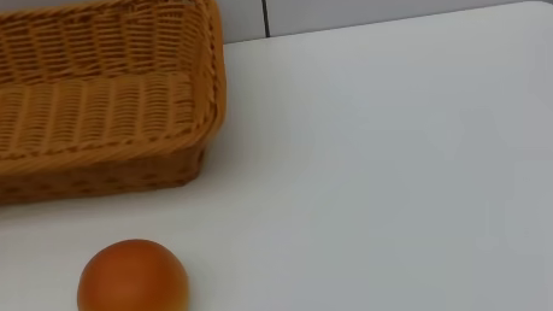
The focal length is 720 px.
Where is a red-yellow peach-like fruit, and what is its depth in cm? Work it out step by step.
Location: (133, 293)
Endpoints: (77, 294), (189, 294)
Size in the image = 189 - 77 = 112 px
Actual size ≈ 6.6 cm
Distance from the camera = focal length · actual size / size in the image = 720 · 6.6 / 112 = 42.4 cm
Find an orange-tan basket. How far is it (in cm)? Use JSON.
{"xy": [63, 164], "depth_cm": 47.7}
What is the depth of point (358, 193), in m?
0.523
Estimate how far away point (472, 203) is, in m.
0.506
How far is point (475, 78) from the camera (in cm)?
60.0
